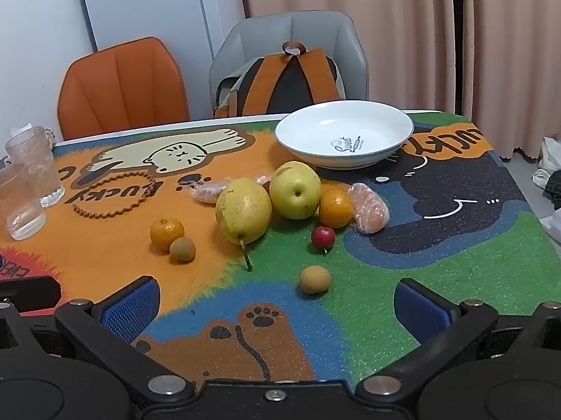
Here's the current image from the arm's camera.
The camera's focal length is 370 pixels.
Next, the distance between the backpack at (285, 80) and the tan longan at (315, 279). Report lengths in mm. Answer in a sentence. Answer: The distance of the backpack at (285, 80) from the tan longan at (315, 279) is about 713 millimeters.
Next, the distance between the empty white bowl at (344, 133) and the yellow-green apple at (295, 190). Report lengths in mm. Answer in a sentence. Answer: The distance of the empty white bowl at (344, 133) from the yellow-green apple at (295, 190) is about 230 millimeters.
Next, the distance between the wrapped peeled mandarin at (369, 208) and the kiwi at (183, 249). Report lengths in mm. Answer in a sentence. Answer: The distance of the wrapped peeled mandarin at (369, 208) from the kiwi at (183, 249) is about 202 millimeters.
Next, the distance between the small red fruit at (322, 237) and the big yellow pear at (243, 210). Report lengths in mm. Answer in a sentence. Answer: The distance of the small red fruit at (322, 237) from the big yellow pear at (243, 210) is about 83 millimeters.
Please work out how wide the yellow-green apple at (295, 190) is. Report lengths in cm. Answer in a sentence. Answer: A grasp on the yellow-green apple at (295, 190) requires a jaw opening of about 5.5 centimeters.
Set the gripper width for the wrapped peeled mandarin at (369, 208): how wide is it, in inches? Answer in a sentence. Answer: For the wrapped peeled mandarin at (369, 208), the width is 1.4 inches.
